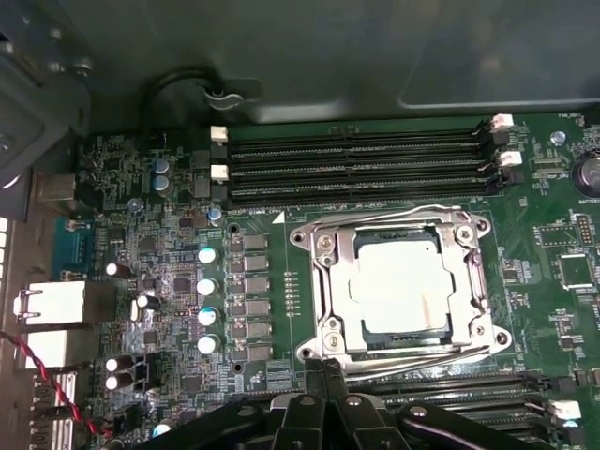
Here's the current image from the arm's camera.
- Could you estimate how much farther the spot at pixel x=370, y=323 is from the camera than the spot at pixel x=358, y=37? Give it in cm. Number only.
= 2.3
- I'd like to know the distance between the spot at pixel x=512, y=223 and the spot at pixel x=347, y=258. Give it in cm. Number only.
= 9.0
- What's the depth to the spot at pixel x=347, y=258? Give it in cm. Number only.
= 17.8
- How far back from the lens is the spot at pixel x=512, y=223? Give it in cm. Number only.
= 19.1
- How far is the spot at pixel x=92, y=143 from where the picture was taken? Give it in cm. Number only.
= 19.6
- Report the depth value at the spot at pixel x=343, y=303. Give it in cm. Number only.
= 17.3
- Estimate depth: the spot at pixel x=313, y=101. Give it in cm. Number only.
= 19.0
